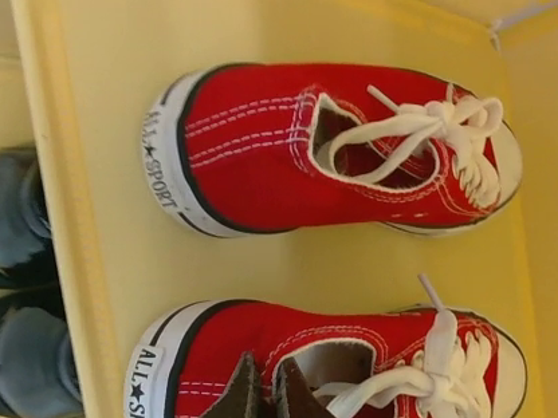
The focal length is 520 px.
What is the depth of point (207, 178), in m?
0.169
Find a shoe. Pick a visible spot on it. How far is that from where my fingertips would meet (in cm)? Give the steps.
Where the fingertips would meet: at (267, 361), depth ≈ 14.9 cm
Shoe: at (256, 149), depth ≈ 14.9 cm
Forward = object depth - fingertip depth = 14.9 - 14.9 = 0.0 cm
Right of the fingertips ≈ -0.3 cm
Down from the fingertips ≈ -6.0 cm
Total distance = √(forward² + right² + down²) = √(0.0² + (-0.3)² + (-6.0)²) = 6.0 cm
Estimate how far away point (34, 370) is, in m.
0.238
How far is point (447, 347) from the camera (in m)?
0.182
